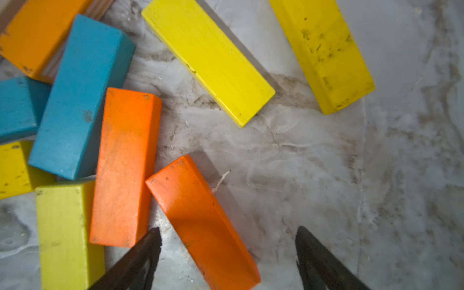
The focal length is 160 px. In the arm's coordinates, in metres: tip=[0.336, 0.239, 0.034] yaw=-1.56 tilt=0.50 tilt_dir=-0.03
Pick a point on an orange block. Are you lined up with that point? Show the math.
Orange block: at (200, 219)
Going straight down, the gripper lands at: (229, 234)
Gap right in the picture: about -0.017 m
Gap up in the picture: about 0.009 m
Picture right, in the arm's axes = (cos(yaw), sin(yaw)) = (cos(-1.56), sin(-1.56)) = (0.011, -1.000)
Picture up, in the arm's axes = (-sin(yaw), cos(yaw)) = (1.000, 0.011)
Move = gap right * picture right + gap up * picture up = -0.017 * (0.011, -1.000) + 0.009 * (1.000, 0.011) = (0.009, 0.017) m
New position = tip + move = (0.336, 0.239) + (0.009, 0.017) = (0.345, 0.256) m
Length of the move = sqrt(0.009^2 + 0.017^2) = 0.019 m
Lined up (within 0.02 m)? 0.019 < 0.02, so yes
